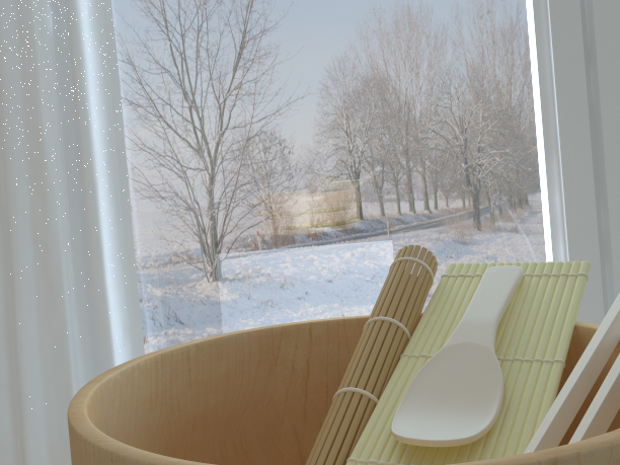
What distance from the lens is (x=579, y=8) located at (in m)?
1.87

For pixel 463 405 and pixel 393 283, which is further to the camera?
pixel 393 283

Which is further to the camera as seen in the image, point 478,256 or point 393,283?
point 478,256

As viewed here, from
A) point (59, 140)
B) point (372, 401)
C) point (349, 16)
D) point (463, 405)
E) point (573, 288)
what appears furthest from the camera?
point (349, 16)

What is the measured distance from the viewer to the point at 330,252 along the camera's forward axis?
194 cm

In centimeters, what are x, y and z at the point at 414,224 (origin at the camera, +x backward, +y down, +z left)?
(-194, -2, -22)

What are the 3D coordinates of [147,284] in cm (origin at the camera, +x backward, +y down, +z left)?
(-194, 11, 35)

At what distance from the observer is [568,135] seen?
189 centimetres

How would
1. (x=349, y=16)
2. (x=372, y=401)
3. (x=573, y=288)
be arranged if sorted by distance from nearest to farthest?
(x=372, y=401) → (x=573, y=288) → (x=349, y=16)

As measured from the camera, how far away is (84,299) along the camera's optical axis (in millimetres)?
1781

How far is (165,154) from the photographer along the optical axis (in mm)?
1914

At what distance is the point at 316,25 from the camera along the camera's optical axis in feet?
6.22

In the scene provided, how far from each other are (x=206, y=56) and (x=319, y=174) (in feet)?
1.16

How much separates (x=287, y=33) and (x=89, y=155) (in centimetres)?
50

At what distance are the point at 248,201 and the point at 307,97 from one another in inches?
10.0

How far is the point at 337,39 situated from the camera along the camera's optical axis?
1900mm

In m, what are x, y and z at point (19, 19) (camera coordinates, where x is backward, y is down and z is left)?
(-1.70, -0.42, 0.57)

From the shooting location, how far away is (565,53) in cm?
188

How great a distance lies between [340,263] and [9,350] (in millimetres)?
702

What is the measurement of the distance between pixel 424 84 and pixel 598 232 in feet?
1.61

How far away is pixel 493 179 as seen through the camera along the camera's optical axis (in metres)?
1.93

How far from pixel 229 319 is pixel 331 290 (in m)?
0.23
